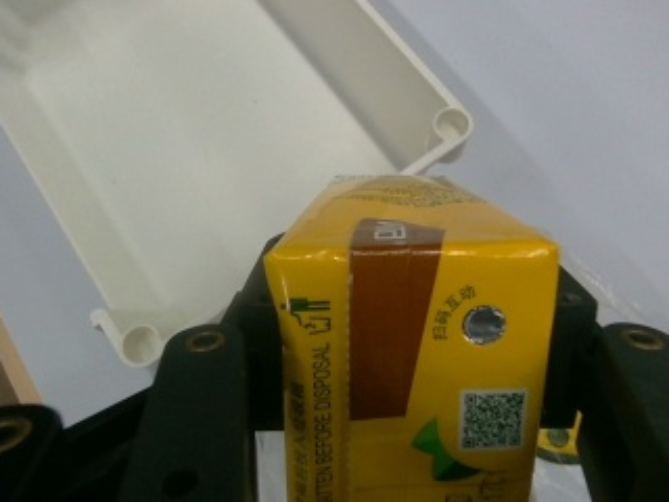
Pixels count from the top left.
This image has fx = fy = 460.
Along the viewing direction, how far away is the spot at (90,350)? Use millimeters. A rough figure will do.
Approximately 291mm.
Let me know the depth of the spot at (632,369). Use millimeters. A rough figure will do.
It's 63mm away.
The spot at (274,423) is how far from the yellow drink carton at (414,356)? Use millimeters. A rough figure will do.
About 29mm, straight-line.
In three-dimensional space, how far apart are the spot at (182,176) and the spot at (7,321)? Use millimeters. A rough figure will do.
My estimate is 142mm.
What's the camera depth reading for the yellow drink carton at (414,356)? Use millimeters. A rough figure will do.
Estimated at 71mm.
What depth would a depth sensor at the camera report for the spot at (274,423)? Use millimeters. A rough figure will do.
Roughly 81mm from the viewpoint.
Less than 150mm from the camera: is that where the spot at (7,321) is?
no
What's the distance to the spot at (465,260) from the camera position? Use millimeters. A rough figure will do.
67mm from the camera.
